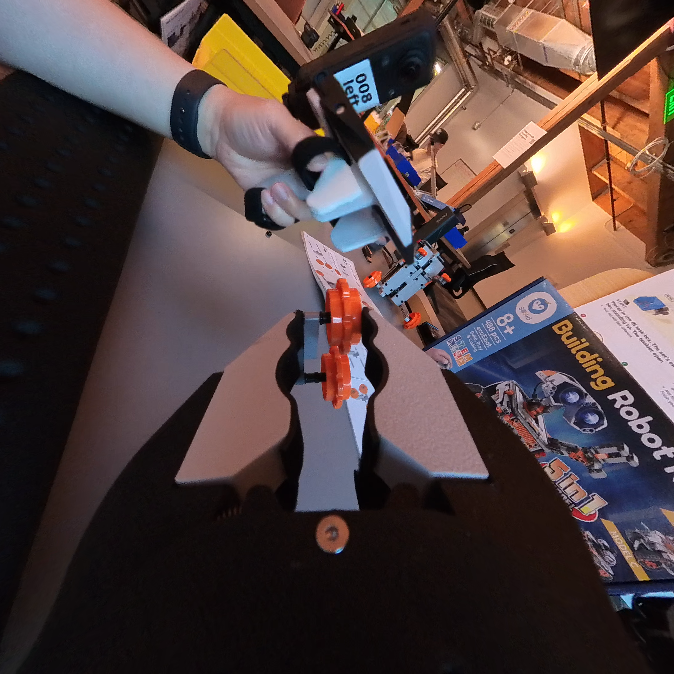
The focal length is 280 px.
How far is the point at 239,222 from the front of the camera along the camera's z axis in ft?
1.149

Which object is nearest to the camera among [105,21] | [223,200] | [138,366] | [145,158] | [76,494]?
[76,494]

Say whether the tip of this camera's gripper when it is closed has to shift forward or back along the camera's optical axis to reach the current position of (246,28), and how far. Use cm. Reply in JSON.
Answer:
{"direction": "forward", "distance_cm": 109.1}

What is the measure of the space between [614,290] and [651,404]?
0.786 feet

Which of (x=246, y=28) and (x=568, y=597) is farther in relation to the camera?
(x=246, y=28)

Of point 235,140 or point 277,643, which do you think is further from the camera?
point 235,140

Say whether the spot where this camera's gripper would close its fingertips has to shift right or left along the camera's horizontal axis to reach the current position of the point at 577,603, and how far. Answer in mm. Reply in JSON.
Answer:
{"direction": "right", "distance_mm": 40}

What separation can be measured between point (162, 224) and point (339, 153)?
6.83 inches

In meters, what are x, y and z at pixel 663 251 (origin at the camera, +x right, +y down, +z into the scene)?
(5.628, -1.468, 4.877)

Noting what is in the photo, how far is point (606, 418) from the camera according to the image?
299 mm

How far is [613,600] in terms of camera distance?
4.580 ft

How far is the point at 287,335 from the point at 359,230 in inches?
6.09

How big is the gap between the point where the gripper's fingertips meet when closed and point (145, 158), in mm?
257

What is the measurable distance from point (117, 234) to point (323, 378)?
0.590 feet

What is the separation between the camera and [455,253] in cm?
240.5

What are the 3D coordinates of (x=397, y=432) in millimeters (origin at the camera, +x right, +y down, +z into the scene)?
(16, 25, 73)

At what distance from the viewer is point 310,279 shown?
39.7 centimetres

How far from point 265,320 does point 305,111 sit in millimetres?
187

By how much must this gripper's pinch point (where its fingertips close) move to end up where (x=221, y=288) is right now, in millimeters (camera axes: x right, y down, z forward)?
(-108, -33, 114)

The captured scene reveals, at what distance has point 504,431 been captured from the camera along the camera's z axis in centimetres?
7.3

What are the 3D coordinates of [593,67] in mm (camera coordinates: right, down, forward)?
(2689, -2829, 2965)

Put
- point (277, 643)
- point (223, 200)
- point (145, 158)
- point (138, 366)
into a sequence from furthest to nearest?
point (223, 200), point (145, 158), point (138, 366), point (277, 643)

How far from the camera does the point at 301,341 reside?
0.132 meters

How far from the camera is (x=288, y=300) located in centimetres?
33.2

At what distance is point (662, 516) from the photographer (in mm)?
255
